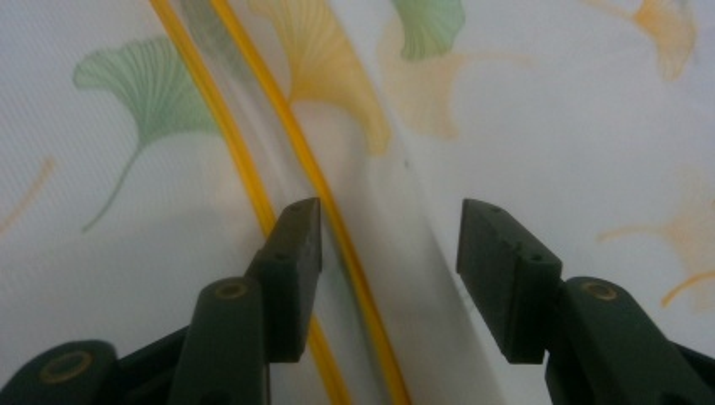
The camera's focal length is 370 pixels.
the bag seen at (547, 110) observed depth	13.3 cm.
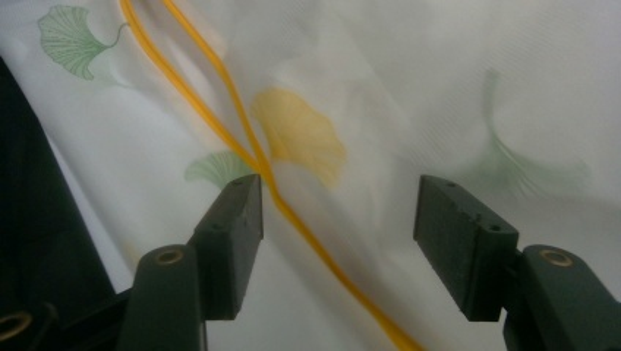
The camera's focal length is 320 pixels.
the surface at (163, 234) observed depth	16.4 cm.
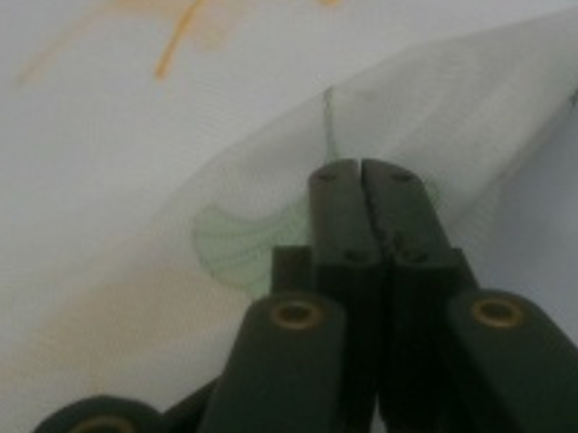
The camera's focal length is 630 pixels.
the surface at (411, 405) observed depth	8.0 cm.
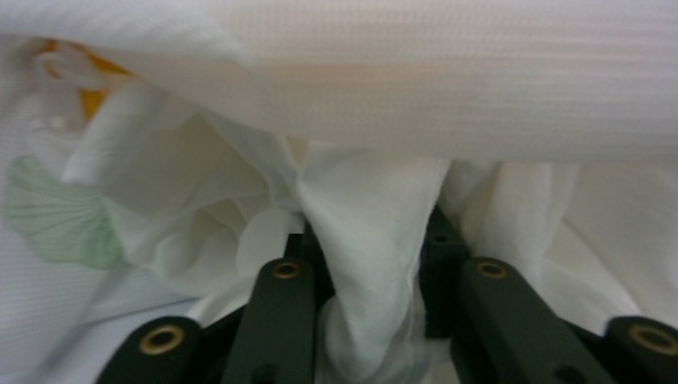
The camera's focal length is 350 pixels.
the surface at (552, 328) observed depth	6.0 cm.
